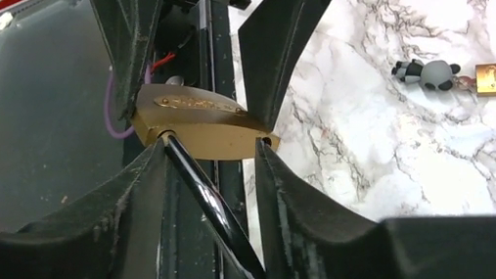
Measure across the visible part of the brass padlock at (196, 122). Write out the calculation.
Physical size ≈ 7.0 cm
Edge pixels: (136, 107), (277, 144)
Size in pixels = sqrt((277 - 136)^2 + (144 - 107)^2) = 146 px
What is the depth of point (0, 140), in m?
0.640
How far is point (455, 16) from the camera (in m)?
0.395
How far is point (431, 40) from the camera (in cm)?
39.2
